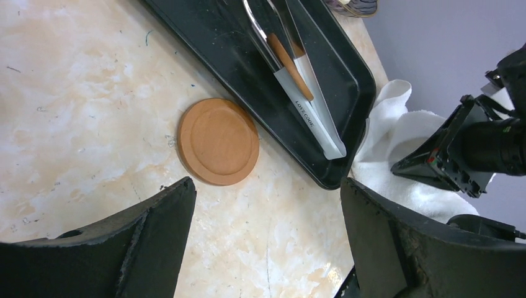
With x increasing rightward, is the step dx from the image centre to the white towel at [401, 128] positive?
yes
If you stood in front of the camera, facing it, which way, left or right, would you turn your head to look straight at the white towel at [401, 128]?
left
